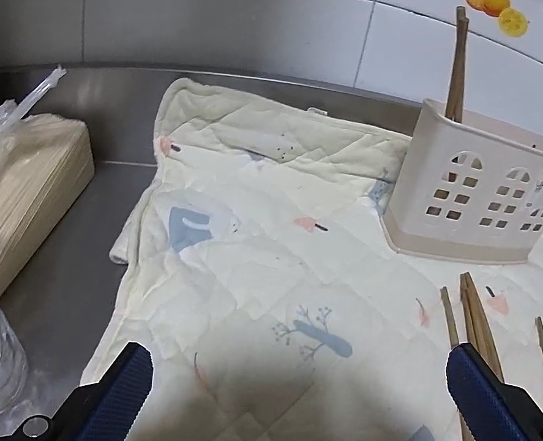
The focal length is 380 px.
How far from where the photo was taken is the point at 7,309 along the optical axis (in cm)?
24.6

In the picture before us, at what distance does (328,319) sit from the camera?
27.9 centimetres

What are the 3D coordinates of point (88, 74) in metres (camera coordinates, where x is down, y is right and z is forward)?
(-0.170, -0.214, 0.378)

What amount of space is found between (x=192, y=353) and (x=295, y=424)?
0.272ft

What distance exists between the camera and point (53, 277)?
28.4 centimetres

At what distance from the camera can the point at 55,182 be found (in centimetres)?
31.9

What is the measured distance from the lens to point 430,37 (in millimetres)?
375

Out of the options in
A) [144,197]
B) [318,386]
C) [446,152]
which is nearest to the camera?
[318,386]

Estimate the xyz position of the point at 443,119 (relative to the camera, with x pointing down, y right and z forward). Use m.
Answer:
(-0.085, 0.140, 0.281)

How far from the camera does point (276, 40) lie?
388mm

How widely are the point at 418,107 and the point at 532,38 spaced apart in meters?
0.194

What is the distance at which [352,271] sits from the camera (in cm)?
32.8

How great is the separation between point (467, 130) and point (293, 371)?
0.235 meters

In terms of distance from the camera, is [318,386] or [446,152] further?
[446,152]

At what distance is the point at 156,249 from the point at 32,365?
0.136 metres

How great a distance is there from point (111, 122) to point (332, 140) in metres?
0.259

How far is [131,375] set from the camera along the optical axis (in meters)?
0.095

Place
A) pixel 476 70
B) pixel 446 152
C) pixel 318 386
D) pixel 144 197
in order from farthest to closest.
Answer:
1. pixel 476 70
2. pixel 144 197
3. pixel 446 152
4. pixel 318 386

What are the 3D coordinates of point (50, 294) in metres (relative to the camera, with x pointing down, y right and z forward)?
(0.058, -0.184, 0.269)

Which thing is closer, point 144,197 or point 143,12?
point 144,197

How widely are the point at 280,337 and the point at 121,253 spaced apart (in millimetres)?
139

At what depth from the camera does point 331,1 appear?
14.13 inches

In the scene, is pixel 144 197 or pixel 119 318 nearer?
pixel 119 318
